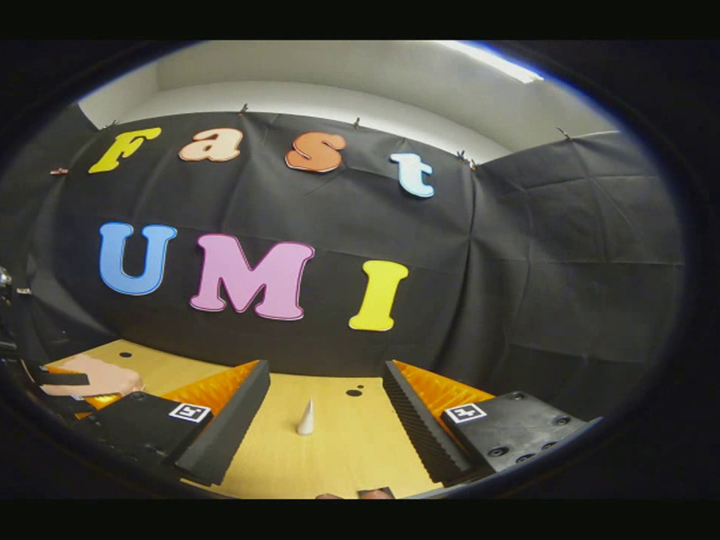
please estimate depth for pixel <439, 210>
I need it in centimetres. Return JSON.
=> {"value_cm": 83.4}
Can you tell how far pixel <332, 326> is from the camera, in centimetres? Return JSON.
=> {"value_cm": 73.2}
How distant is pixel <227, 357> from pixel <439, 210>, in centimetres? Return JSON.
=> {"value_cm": 100.8}
